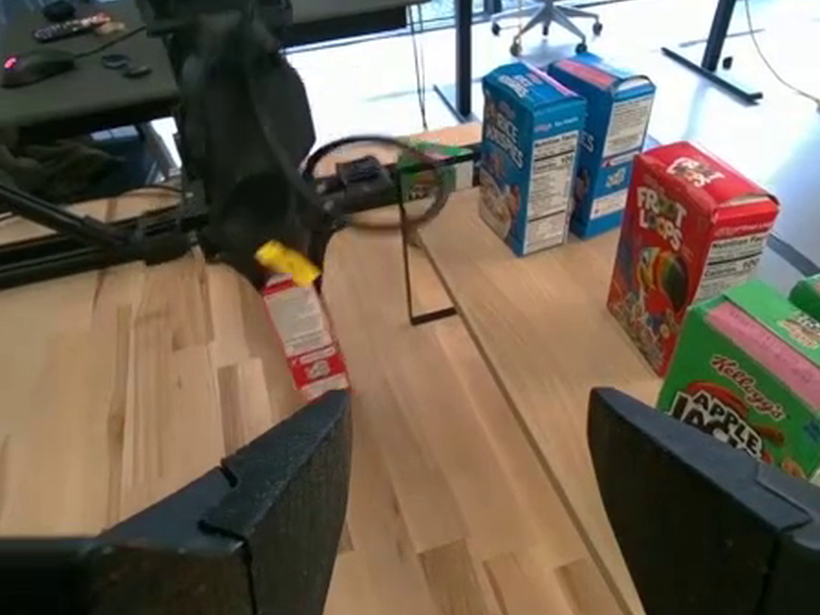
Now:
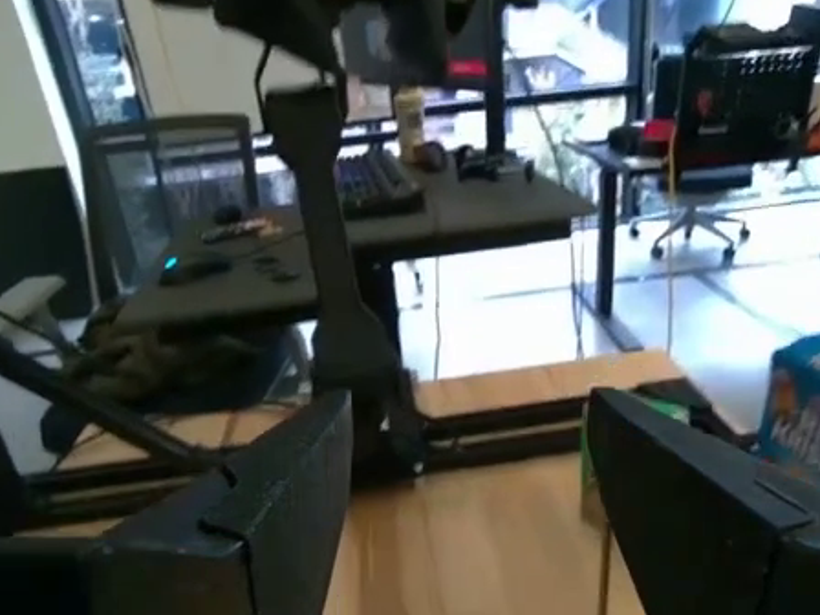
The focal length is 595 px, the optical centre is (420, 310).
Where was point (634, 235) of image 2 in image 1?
[495, 31]
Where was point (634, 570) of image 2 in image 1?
on the gripper
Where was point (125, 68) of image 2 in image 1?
out of view
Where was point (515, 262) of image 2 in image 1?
[378, 64]
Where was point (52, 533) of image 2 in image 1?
out of view
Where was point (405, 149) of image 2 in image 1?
out of view
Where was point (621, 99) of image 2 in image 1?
out of view
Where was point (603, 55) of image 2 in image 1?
out of view
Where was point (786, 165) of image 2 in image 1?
out of view
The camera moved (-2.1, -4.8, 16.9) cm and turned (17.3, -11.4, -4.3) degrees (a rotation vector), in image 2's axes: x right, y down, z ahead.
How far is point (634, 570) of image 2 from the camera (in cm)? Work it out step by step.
In image 1: it moves with the camera, so can't triangulate
Depth by eye ≈ 8.8 cm
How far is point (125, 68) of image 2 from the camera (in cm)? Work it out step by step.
In image 1: out of view, so can't triangulate
Depth by eye ≈ 319.0 cm
